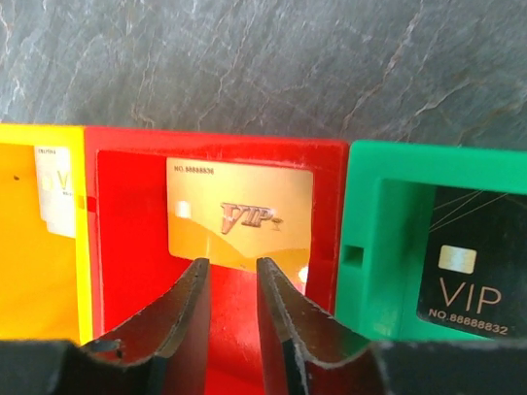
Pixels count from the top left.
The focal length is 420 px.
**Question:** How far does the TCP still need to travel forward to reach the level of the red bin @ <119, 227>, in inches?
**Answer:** 1.7

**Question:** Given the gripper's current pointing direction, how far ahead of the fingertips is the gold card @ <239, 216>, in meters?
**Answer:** 0.046

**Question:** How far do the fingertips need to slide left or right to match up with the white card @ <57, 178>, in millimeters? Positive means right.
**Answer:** -115

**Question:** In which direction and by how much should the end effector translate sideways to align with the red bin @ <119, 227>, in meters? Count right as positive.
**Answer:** -0.055

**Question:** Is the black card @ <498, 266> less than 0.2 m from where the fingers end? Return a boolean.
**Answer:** True

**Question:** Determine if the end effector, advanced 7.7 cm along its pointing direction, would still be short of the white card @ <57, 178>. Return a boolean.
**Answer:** True

